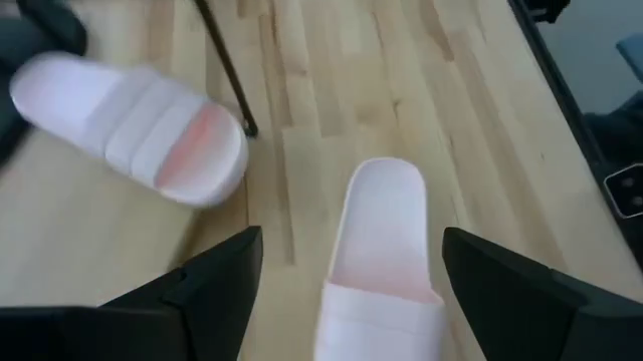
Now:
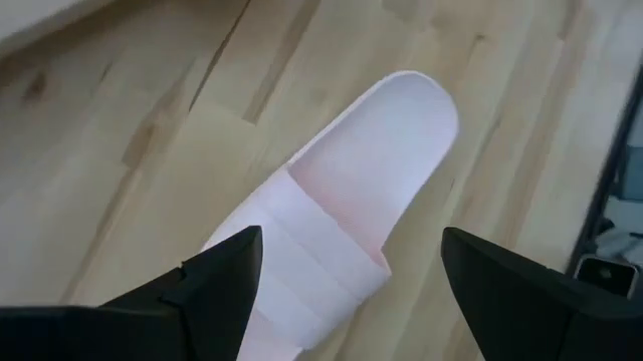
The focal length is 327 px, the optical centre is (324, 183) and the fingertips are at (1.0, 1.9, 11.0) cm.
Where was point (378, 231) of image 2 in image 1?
[417, 279]
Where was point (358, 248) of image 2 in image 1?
[408, 301]
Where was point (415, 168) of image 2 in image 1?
[412, 217]
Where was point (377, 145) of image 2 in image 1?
[377, 221]
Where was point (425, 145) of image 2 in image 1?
[408, 198]
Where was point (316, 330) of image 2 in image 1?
out of view
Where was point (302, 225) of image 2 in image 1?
[362, 309]
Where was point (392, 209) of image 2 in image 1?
[416, 255]
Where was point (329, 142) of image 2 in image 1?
[346, 241]
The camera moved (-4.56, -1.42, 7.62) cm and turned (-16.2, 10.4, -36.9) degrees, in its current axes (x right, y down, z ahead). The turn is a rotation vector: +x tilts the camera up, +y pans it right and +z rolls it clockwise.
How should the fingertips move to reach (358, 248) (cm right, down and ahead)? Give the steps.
In image 1: (408, 301)
Lens distortion: small
Corrected for the turn = (408, 301) rotated by (16.2, -10.4, 36.9) degrees = (294, 215)
Disparity in x = 294 - 358 = -64 px
Pixels from centre = 294 - 324 = -30 px
Depth = (focal length * move right - pixels from centre * move ahead) / disparity = (327 * (-4.56) - (-30) * 7.62) / (-64) = (-1491.12 - (-228.6)) / (-64) = -1262.52 / (-64) = 19.7 cm
Right of the camera = (x - centre x) * depth / focal length = (358 - 324) * 19.7 / 327 = 2.0 cm
Down from the camera = (y - centre y) * depth / focal length = (248 - 183) * 19.7 / 327 = 3.9 cm
From the fingertips = (right, down, depth) - fingertips = (2.0, 3.9, 19.7) - (1.0, 1.9, 11.0) = (1.0, 2.0, 8.7) cm
If I closed now, would that point be between the fingertips? no
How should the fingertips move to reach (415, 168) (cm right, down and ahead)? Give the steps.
In image 1: (412, 217)
Lens distortion: small
Corrected for the turn = (412, 217) rotated by (16.2, -10.4, 36.9) degrees = (346, 157)
Disparity in x = 346 - 415 = -69 px
Pixels from centre = 346 - 324 = 22 px
Depth = (focal length * move right - pixels from centre * move ahead) / disparity = (327 * (-4.56) - 22 * 7.62) / (-69) = (-1491.12 - 167.64) / (-69) = -1658.76 / (-69) = 24.0 cm
Right of the camera = (x - centre x) * depth / focal length = (415 - 324) * 24.0 / 327 = 6.7 cm
Down from the camera = (y - centre y) * depth / focal length = (168 - 183) * 24.0 / 327 = -1.1 cm
From the fingertips = (right, down, depth) - fingertips = (6.7, -1.1, 24.0) - (1.0, 1.9, 11.0) = (5.7, -3.0, 13.0) cm
If I closed now, would that point be between the fingertips? no
